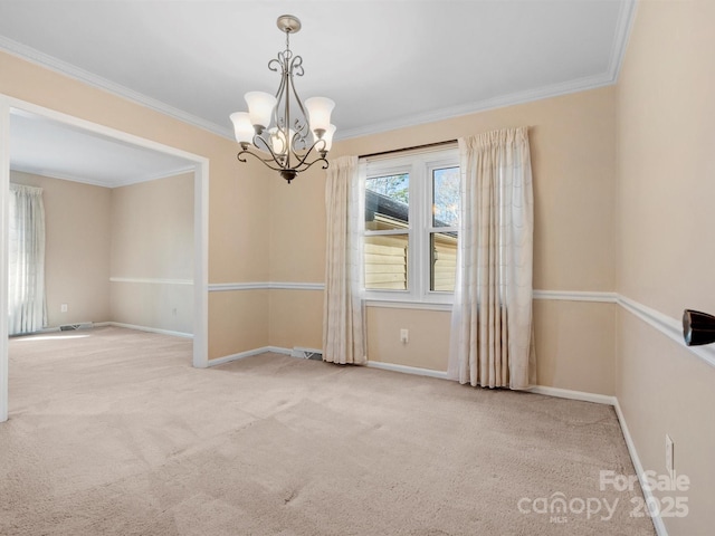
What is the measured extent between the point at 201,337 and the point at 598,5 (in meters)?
4.21

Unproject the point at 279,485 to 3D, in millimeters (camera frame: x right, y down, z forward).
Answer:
(-378, 1059, 1764)

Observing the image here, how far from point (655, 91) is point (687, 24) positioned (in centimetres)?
47

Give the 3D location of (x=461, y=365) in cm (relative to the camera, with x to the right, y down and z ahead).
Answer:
(94, 88, 327)

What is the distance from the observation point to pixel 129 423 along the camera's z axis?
2.44 m

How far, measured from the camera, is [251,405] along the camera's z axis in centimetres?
279

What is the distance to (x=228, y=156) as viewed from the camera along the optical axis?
13.7ft

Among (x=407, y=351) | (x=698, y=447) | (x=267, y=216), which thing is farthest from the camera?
(x=267, y=216)

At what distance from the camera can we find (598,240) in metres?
2.88

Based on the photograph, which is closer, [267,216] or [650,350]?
[650,350]

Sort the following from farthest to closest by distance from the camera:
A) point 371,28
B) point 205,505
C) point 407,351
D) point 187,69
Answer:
1. point 407,351
2. point 187,69
3. point 371,28
4. point 205,505

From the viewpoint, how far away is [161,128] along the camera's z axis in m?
3.49

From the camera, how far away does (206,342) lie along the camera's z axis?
3.88 m

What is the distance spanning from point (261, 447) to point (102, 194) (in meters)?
6.62

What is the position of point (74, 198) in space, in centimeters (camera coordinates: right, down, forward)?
(-495, -122, 633)

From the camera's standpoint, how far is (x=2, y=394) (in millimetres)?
2447

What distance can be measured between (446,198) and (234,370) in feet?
9.25

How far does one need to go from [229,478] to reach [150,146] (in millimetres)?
2996

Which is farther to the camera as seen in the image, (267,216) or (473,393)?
(267,216)

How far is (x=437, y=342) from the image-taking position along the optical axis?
3582 millimetres

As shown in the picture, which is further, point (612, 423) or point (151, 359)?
point (151, 359)

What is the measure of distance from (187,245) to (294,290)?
7.62 ft

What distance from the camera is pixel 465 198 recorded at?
332 centimetres
